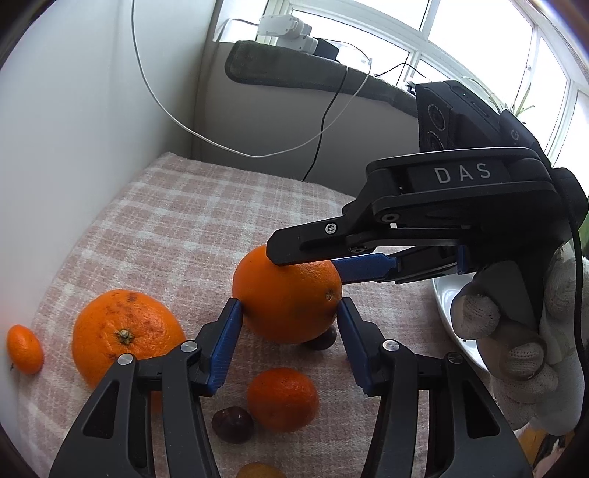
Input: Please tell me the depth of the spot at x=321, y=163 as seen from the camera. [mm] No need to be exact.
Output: 416
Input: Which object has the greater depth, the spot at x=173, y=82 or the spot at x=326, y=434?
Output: spot at x=173, y=82
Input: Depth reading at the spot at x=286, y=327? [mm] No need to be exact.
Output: 113
